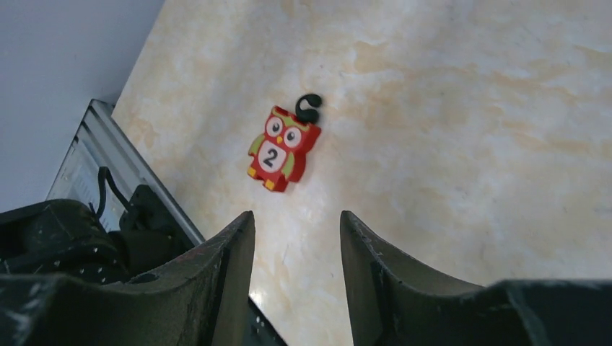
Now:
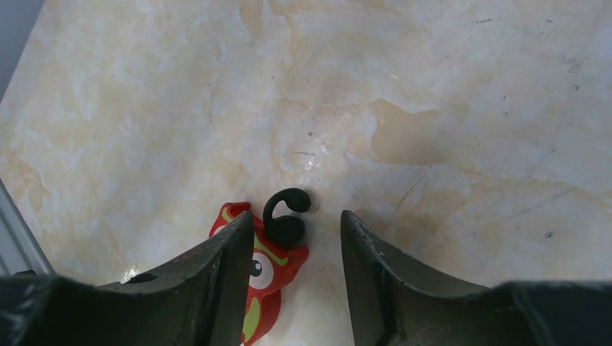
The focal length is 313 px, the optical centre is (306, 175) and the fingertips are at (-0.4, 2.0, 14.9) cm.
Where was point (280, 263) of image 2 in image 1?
[305, 130]
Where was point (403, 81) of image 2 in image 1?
[369, 29]
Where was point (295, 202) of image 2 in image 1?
[313, 100]
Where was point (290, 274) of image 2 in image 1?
[311, 142]
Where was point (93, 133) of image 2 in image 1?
[189, 92]
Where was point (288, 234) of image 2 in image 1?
[309, 115]
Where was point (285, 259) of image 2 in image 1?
[307, 128]
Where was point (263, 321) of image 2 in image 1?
[295, 169]
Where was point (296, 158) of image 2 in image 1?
[313, 80]
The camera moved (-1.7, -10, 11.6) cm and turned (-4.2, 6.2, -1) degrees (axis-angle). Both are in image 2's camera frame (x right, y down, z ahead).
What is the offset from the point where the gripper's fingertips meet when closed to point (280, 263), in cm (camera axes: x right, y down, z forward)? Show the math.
In image 1: (305, 130)
Lens distortion: small
Corrected for the turn = (305, 130) rotated by (4.2, -6.2, 1) degrees = (272, 106)
Disparity in y = 106 − 263 = -157 px
Pixels from centre = 106 − 175 = -69 px
Depth = (focal length × move down − pixels from centre × move ahead) ÷ disparity = (313 × (-10) − (-69) × 11.6) ÷ (-157) = (-3130 − (-800.4)) ÷ (-157) = -2329.6 ÷ (-157) = 14.8 cm
Right of the camera = (x − centre x) × depth ÷ focal length = (280 − 306) × 14.8 ÷ 313 = -1.2 cm
Down from the camera = (y − centre y) × depth ÷ focal length = (263 − 175) × 14.8 ÷ 313 = 4.2 cm
Offset = (right, down, depth) − fingertips = (-1.2, 4.2, 14.8) − (-0.4, 2.0, 14.9) = (-0.8, 2.2, -0.1) cm
Between the fingers? maybe
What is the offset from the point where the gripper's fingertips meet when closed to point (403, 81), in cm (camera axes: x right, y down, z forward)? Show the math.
In image 1: (369, 29)
Lens distortion: small
Corrected for the turn = (369, 29) rotated by (4.2, -6.2, 1) degrees = (339, 4)
Disparity in y = 4 − 81 = -77 px
Pixels from centre = 4 − 175 = -171 px
Depth = (focal length × move down − pixels from centre × move ahead) ÷ disparity = (313 × (-10) − (-171) × 11.6) ÷ (-77) = (-3130 − (-1983.6)) ÷ (-77) = -1146.4 ÷ (-77) = 14.9 cm
Right of the camera = (x − centre x) × depth ÷ focal length = (403 − 306) × 14.9 ÷ 313 = 4.6 cm
Down from the camera = (y − centre y) × depth ÷ focal length = (81 − 175) × 14.9 ÷ 313 = -4.5 cm
Offset = (right, down, depth) − fingertips = (4.6, -4.5, 14.9) − (-0.4, 2.0, 14.9) = (5.0, -6.5, 0.0) cm
Between the fingers? no
